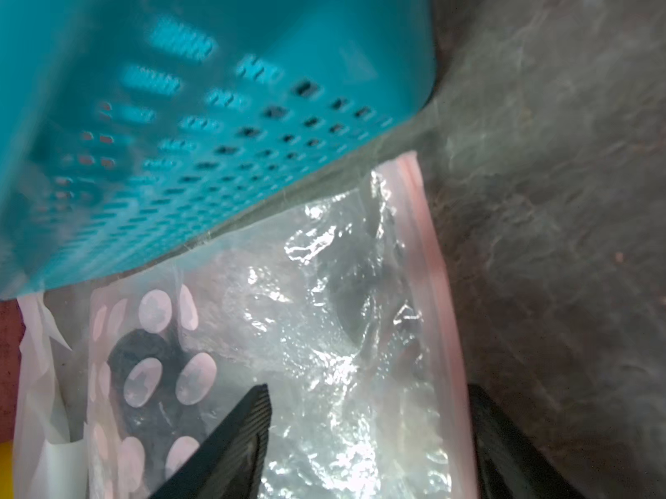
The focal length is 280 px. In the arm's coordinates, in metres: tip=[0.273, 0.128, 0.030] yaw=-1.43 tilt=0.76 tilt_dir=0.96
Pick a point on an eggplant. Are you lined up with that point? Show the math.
Eggplant: pixel (141, 343)
Going straight down, the gripper lands at: (396, 380)
Error right in the picture ≈ -0.192 m
Error up in the picture ≈ -0.014 m (measured in the arm's xy plane; from this camera angle, the point appears above the landing spot)
Picture right, in the arm's axes = (cos(yaw), sin(yaw)) = (cos(-1.43), sin(-1.43)) = (0.140, -0.990)
Picture up, in the arm's axes = (-sin(yaw), cos(yaw)) = (0.990, 0.140)
Move = error right * picture right + error up * picture up = -0.192 * (0.140, -0.990) + (-0.014) * (0.990, 0.140) = (-0.041, 0.188) m
New position = tip + move = (0.273, 0.128) + (-0.041, 0.188) = (0.232, 0.316) m
Length of the move = sqrt((-0.041)^2 + 0.188^2) = 0.192 m
Lined up (within 0.02 m)? 0.192 >= 0.02, so no
